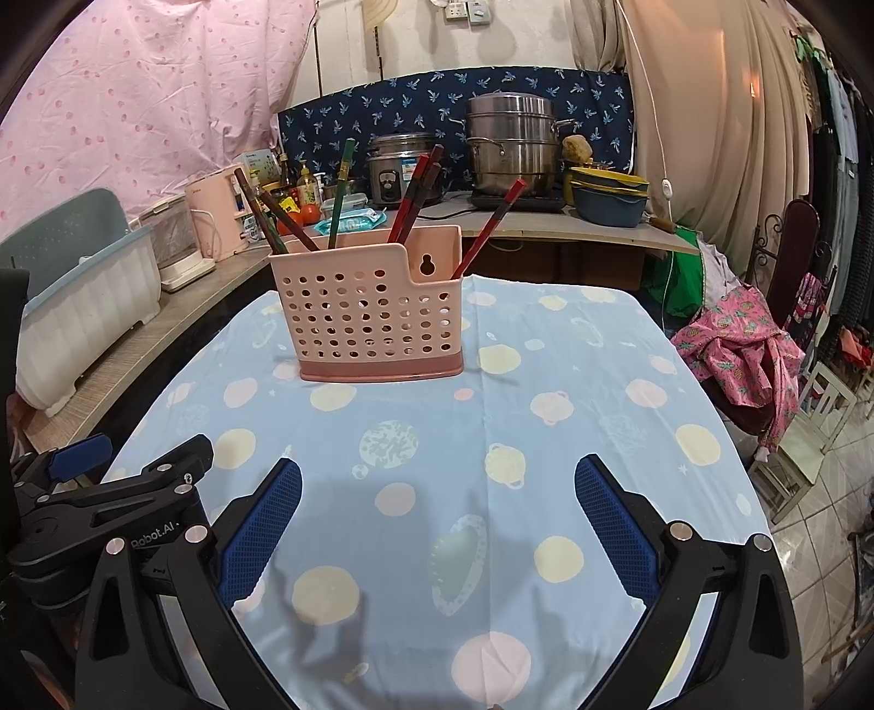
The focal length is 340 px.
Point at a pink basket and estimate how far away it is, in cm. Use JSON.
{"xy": [371, 309], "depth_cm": 31.4}
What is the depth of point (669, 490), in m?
0.216
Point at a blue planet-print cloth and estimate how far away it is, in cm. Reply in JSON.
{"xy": [438, 568], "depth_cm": 19.5}
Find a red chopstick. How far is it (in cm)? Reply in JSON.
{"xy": [520, 183], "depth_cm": 22.3}
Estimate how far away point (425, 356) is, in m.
0.350
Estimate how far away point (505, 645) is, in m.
0.148
